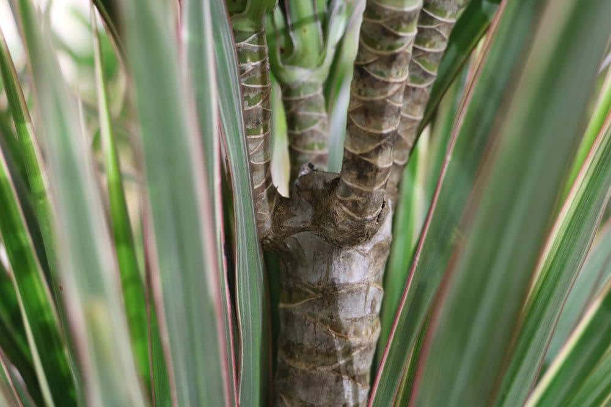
The distance between the lens and the out-of-focus leaf at column 121, row 227 is 32 cm.
Seen from the camera, pixel column 484, row 93 lies at a depth of 20 cm.
Pixel column 319, row 122 appears at a camera distance of 33 cm.
The z-distance from the camera to pixel column 75, row 215 is 19 cm.
The range from the camera to pixel column 72, row 230 is 19 cm.
